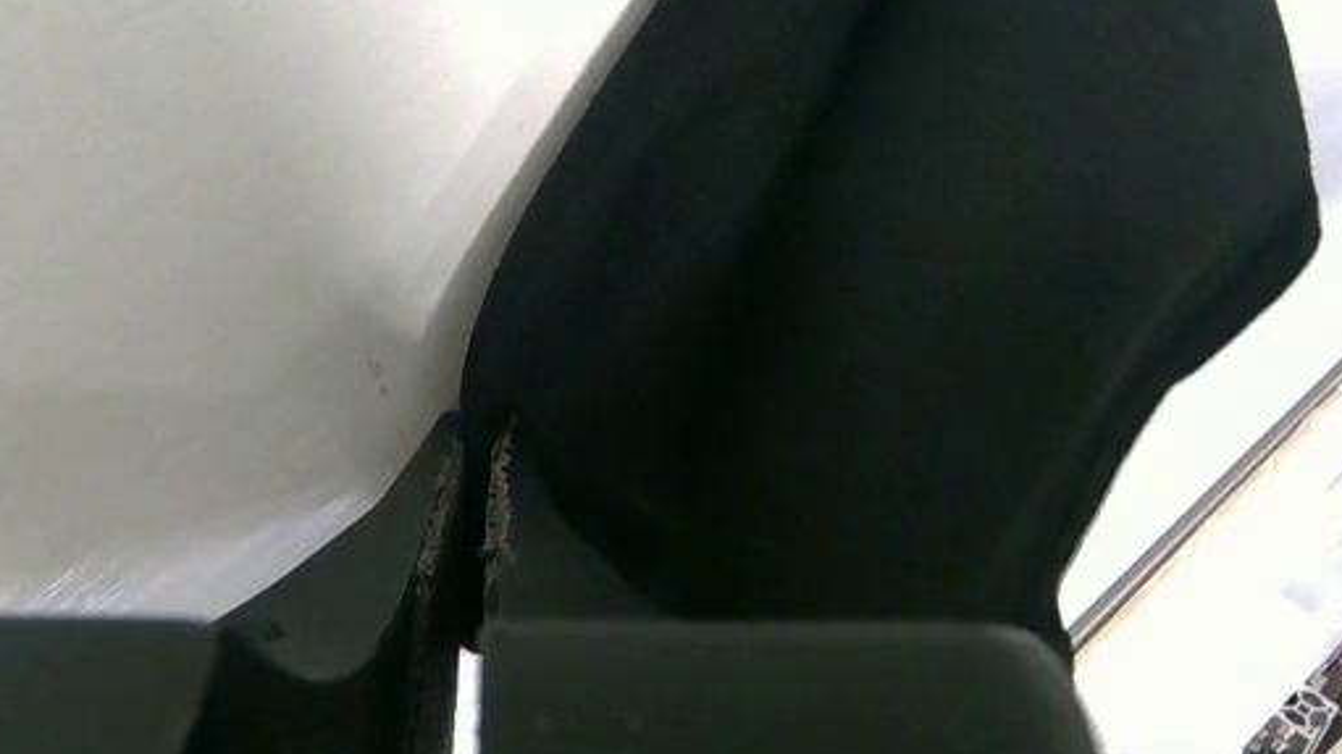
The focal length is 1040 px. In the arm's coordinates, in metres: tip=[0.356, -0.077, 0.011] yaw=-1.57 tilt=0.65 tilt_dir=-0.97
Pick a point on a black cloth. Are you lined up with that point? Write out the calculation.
Black cloth: pixel (933, 172)
Going straight down, the gripper lands at: (480, 429)
Error right in the image: about 0.080 m
Error up in the image: about 0.026 m
Image right, in the arm's axes = (cos(yaw), sin(yaw)) = (cos(-1.57), sin(-1.57)) = (0.001, -1.000)
Image up, in the arm's axes = (-sin(yaw), cos(yaw)) = (1.000, 0.001)
Move = error right * image right + error up * image up = 0.080 * (0.001, -1.000) + 0.026 * (1.000, 0.001) = (0.026, -0.080) m
New position = tip + move = (0.356, -0.077) + (0.026, -0.080) = (0.382, -0.157) m
Length of the move = sqrt(0.026^2 + (-0.080)^2) = 0.084 m
Lined up (within 0.02 m)? 0.084 >= 0.02, so no
